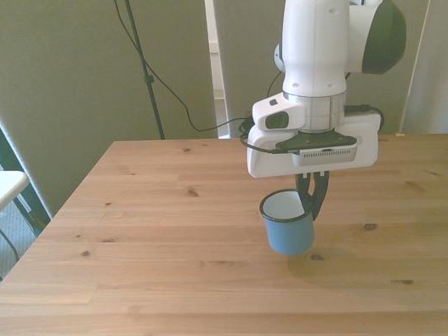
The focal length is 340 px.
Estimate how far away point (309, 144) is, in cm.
48.5
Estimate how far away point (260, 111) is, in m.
0.456
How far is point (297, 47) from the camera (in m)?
0.410
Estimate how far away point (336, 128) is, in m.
0.476
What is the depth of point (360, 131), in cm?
48.3
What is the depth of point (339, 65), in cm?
42.2
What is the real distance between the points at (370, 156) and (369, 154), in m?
0.003
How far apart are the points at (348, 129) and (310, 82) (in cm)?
10.0
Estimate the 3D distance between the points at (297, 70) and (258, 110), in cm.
7.5
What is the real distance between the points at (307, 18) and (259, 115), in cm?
13.1
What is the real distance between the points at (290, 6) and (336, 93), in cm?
12.0
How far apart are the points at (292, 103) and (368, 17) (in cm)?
16.4
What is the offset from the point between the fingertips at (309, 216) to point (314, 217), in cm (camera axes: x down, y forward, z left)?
-0.1, -1.2, -0.7
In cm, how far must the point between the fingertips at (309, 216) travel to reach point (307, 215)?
1.6
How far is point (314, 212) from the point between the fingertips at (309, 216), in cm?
2.0
